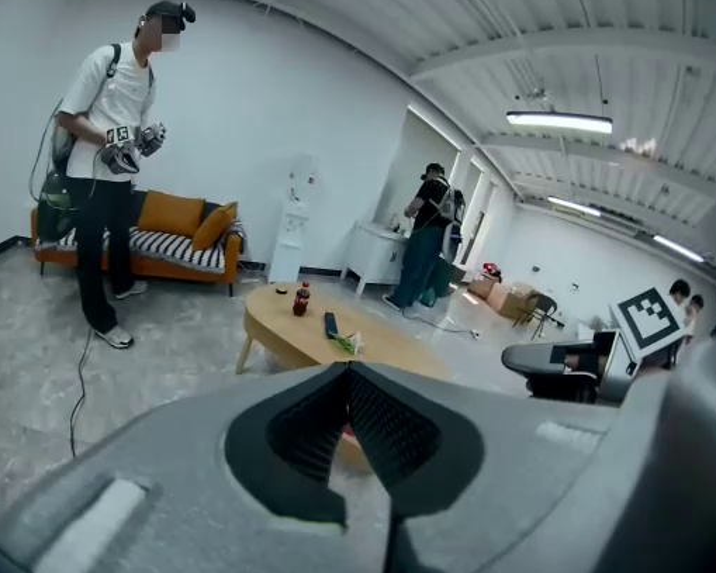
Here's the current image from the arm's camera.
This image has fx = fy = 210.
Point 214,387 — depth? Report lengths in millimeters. Point 214,387 sits 902 millimeters from the camera.
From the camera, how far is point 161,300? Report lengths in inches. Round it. The camera is separated from point 161,300 by 47 inches.
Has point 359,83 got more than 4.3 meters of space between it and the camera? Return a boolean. false
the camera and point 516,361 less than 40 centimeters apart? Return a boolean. true
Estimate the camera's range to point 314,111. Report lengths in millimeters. In this image, the depth of point 314,111 is roughly 1739 millimeters.
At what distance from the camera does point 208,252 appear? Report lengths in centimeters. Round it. The depth of point 208,252 is 136 centimeters.
